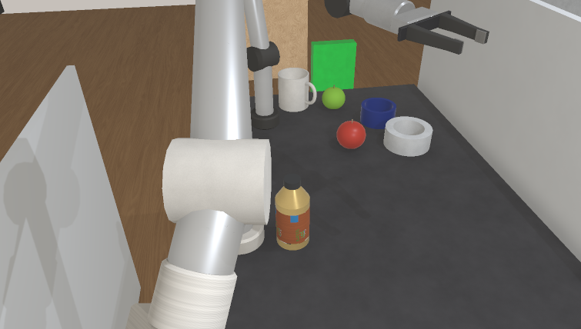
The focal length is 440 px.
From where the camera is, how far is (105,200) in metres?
1.39

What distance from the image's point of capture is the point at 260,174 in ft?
1.08

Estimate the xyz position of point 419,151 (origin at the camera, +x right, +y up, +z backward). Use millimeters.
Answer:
(309, 33, -1061)

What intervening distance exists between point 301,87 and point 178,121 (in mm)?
1786

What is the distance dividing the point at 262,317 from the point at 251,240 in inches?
5.71

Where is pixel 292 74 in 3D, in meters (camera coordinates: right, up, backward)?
(0.005, 0.264, -1.285)

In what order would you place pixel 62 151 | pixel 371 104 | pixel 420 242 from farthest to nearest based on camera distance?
pixel 371 104
pixel 62 151
pixel 420 242

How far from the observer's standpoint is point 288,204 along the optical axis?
0.76 m

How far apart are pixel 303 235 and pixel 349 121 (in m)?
0.38

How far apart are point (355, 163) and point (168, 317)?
0.77 metres

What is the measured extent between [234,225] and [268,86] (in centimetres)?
82.2

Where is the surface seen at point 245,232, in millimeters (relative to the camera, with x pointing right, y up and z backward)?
(-82, -123, -804)

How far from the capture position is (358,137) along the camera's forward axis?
41.61 inches

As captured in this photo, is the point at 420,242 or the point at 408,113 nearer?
the point at 420,242

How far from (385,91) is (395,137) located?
1.145 feet

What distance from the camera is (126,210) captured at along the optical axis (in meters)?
2.13

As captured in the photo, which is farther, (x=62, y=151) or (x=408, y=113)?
(x=408, y=113)

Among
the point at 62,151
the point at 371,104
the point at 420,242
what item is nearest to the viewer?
the point at 420,242

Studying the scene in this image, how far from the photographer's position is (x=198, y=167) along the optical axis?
1.085ft

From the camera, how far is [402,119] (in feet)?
3.67

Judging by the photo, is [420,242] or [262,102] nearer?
[420,242]

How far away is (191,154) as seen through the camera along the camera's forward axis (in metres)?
0.34

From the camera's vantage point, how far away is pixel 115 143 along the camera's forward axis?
2637 mm
